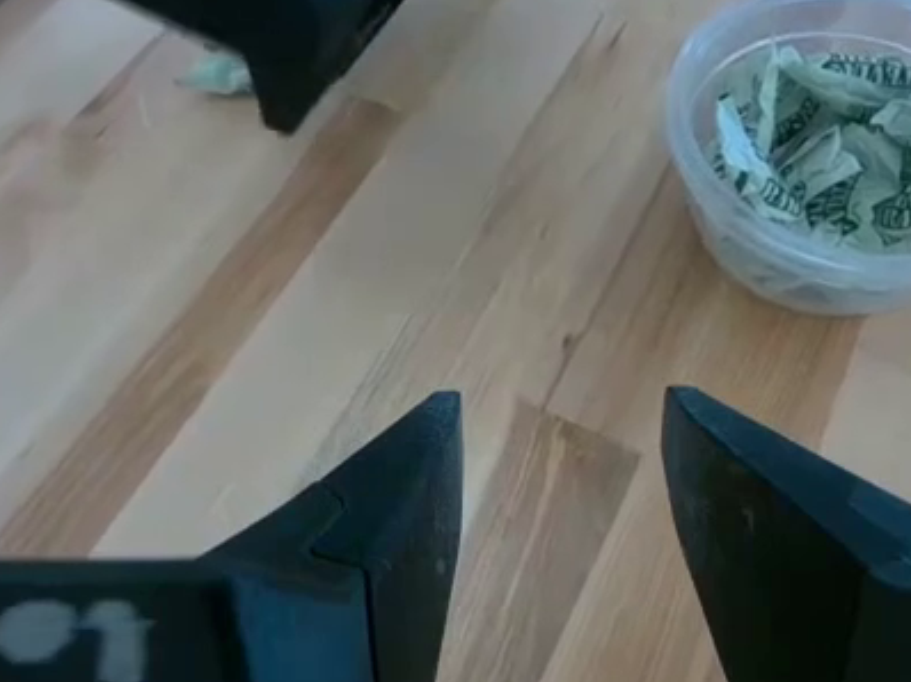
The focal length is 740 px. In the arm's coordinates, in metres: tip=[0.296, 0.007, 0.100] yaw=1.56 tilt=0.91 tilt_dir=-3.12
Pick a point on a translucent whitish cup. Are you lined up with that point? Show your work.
Translucent whitish cup: at (850, 14)
Where the gripper would land if lowered straight down: (558, 576)
Offset right in the picture ≈ 0.095 m
Offset up in the picture ≈ 0.153 m
Picture right, in the arm's axes = (cos(yaw), sin(yaw)) = (cos(1.56), sin(1.56)) = (0.011, 1.000)
Picture up, in the arm's axes = (-sin(yaw), cos(yaw)) = (-1.000, 0.011)
Move = offset right * picture right + offset up * picture up = 0.095 * (0.011, 1.000) + 0.153 * (-1.000, 0.011) = (-0.152, 0.097) m
Target = tip + move = (0.296, 0.007) + (-0.152, 0.097) = (0.144, 0.104) m
Distance to move = sqrt((-0.152)^2 + 0.097^2) = 0.180 m
Lined up (within 0.02 m)? 0.180 >= 0.02, so no
